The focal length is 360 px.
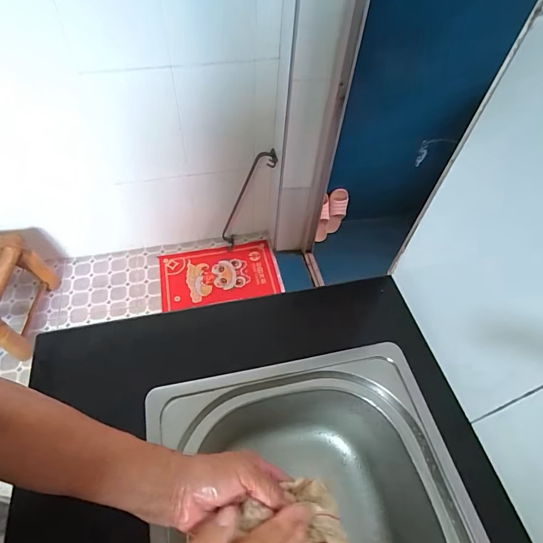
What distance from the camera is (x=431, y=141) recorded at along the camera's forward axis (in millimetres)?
1664

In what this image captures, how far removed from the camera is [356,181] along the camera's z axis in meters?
1.926

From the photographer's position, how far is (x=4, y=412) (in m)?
0.317

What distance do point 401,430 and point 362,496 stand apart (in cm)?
19.7

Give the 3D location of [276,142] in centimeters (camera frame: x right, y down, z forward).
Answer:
(1.9, -46.7, 132.4)

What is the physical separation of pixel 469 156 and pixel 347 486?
55.0cm

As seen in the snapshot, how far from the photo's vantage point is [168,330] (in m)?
0.551

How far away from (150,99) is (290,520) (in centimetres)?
106.7

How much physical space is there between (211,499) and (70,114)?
3.936 feet

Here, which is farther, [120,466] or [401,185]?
[401,185]

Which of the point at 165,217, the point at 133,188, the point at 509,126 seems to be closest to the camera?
the point at 509,126

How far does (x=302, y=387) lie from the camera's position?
0.536m

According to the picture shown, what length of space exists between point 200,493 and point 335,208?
1.436m

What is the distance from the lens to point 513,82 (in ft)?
1.258

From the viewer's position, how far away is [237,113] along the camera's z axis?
120.2 centimetres

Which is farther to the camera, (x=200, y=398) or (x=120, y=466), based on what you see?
(x=200, y=398)

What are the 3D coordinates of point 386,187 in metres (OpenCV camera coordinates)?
(0.586, -0.428, 1.878)

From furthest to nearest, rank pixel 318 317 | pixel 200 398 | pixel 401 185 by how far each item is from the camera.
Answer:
pixel 401 185
pixel 318 317
pixel 200 398

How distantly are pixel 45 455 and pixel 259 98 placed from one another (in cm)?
109.3

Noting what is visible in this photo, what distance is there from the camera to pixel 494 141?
0.447 metres

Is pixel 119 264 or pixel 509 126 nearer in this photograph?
pixel 509 126

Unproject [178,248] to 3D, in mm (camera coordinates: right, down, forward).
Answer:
(-406, -100, 1572)

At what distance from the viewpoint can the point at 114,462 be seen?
332 millimetres
